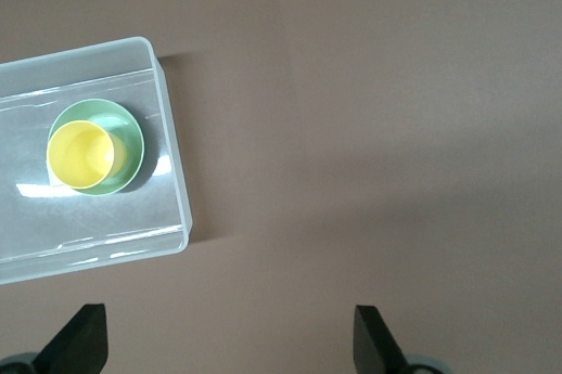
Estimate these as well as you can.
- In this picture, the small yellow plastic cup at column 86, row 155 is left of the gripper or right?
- With respect to the fingers, the small yellow plastic cup at column 86, row 155 is located on the left.
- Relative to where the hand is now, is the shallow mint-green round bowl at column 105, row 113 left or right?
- Relative to my fingers, the shallow mint-green round bowl at column 105, row 113 is on my left.
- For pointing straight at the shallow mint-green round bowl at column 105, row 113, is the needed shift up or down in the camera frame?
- Aiming the end effector at the shallow mint-green round bowl at column 105, row 113 requires, in the camera image, a move up.
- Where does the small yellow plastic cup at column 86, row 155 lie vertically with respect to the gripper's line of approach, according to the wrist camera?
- On the wrist cam picture, the small yellow plastic cup at column 86, row 155 is away from where the fingers aim, vertically, by 1.9 in up.
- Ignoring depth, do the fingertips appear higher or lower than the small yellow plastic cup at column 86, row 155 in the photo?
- The fingertips are lower in the photo.
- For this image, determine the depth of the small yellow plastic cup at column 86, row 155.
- The photo places the small yellow plastic cup at column 86, row 155 at a depth of 21.4 in.
